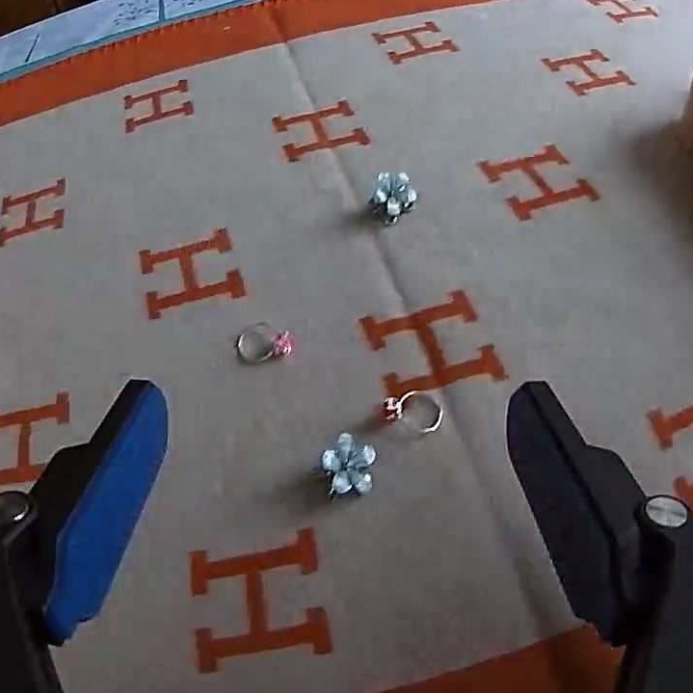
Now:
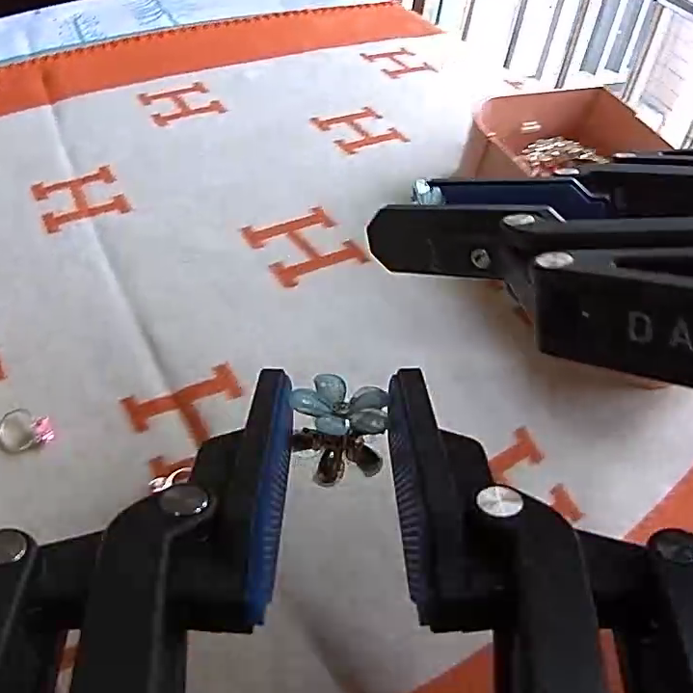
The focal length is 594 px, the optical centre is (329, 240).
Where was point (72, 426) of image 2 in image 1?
[311, 340]
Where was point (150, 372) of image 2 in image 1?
[389, 294]
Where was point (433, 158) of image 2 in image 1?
[659, 102]
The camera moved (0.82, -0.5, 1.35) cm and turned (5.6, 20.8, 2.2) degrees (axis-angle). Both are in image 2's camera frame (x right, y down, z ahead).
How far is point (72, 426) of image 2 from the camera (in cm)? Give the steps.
Same point in image 1: (311, 340)
Lens distortion: too large to triangulate
Depth by eye ≈ 19.9 cm
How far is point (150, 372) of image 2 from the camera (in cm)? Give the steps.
Same point in image 1: (389, 294)
Lens distortion: too large to triangulate
Depth by eye ≈ 22.1 cm
